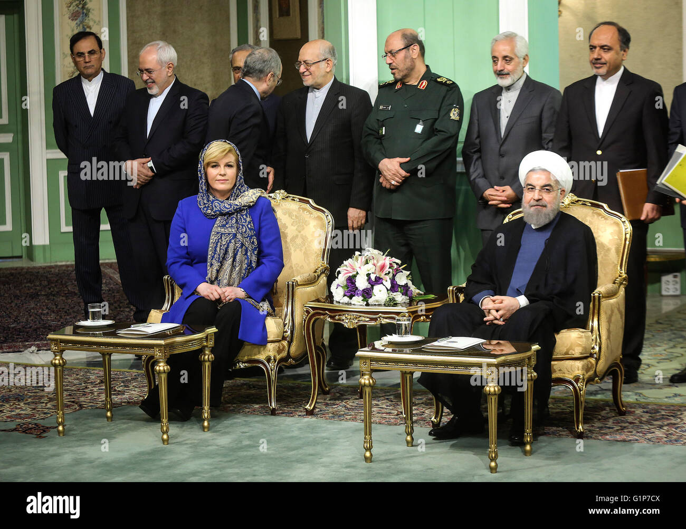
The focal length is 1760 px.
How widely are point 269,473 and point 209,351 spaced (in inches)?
66.3

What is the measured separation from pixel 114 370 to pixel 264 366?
8.48 feet

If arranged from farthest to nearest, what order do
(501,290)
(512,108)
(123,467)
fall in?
(512,108) > (501,290) > (123,467)

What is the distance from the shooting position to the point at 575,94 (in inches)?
417

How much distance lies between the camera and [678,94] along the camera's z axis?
10.3 m

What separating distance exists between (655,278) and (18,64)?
9.06 metres

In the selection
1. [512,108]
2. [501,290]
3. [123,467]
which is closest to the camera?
[123,467]

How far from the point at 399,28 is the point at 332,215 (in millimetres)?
1546

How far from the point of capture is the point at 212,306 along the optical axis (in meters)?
9.32

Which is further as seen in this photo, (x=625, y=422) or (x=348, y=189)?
(x=348, y=189)

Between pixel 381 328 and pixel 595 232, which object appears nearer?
pixel 595 232

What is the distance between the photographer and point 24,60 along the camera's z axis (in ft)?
74.8

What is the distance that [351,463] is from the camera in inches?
293

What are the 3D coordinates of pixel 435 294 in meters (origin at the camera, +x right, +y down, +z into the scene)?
(0.55, 0.18, 10.52)

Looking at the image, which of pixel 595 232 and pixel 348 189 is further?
pixel 348 189

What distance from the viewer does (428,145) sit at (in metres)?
10.7

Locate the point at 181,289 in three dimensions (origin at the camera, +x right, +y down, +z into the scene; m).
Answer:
(-0.92, 0.14, 10.05)

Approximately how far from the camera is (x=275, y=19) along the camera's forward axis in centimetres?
2178

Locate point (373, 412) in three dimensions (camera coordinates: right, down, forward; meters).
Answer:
(0.16, 0.79, 9.34)

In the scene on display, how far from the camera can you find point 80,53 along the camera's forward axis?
1288cm

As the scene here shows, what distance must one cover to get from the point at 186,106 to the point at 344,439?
4149mm

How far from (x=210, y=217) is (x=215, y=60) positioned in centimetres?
1342

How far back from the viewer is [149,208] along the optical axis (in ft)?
38.6
